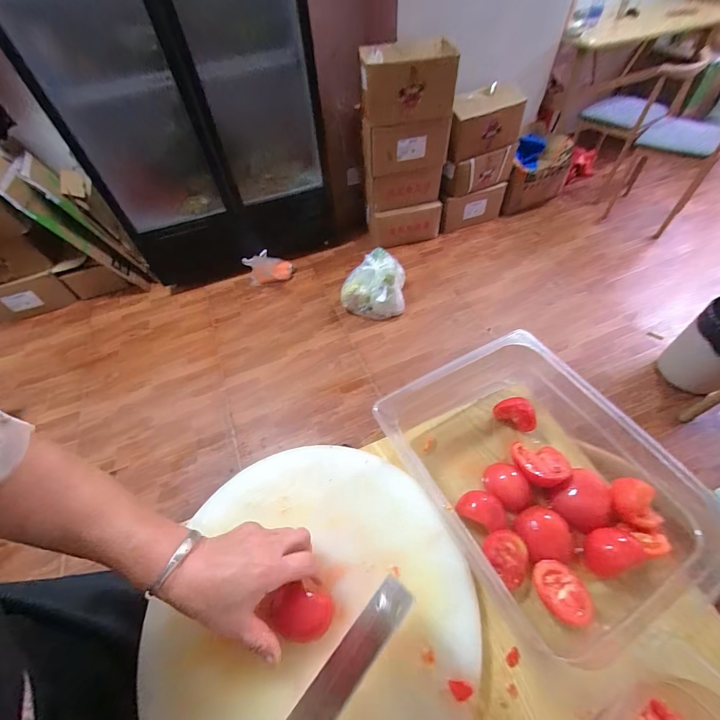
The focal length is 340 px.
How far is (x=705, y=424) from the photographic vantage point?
120.6cm

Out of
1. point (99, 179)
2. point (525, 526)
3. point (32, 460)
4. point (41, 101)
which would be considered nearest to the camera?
point (32, 460)

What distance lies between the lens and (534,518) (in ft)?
1.355

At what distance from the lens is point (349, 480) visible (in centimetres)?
45.0

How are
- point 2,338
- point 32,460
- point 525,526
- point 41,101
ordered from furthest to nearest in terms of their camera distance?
1. point 2,338
2. point 41,101
3. point 525,526
4. point 32,460

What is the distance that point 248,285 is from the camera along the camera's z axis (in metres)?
1.752

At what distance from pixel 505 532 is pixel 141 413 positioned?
4.892 feet

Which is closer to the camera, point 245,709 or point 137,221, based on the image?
point 245,709

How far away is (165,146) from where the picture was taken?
1.366 metres

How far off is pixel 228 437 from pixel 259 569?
1067mm

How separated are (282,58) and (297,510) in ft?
4.997

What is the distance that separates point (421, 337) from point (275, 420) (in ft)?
2.406

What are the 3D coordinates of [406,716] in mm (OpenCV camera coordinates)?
(45, 346, 326)

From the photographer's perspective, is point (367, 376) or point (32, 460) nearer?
point (32, 460)

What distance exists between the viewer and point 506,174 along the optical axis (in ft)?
6.616

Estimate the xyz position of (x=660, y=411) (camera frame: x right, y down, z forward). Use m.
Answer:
(1.166, 0.199, 1.301)

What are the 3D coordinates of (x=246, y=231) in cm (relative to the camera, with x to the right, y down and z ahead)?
(-54.0, -61.4, 160.0)

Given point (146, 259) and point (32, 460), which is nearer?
point (32, 460)

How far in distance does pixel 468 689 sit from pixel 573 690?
0.104 m

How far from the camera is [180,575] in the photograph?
308 mm

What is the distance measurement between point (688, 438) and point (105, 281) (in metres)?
2.627

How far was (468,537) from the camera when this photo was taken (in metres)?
0.345

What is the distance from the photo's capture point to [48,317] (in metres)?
1.668
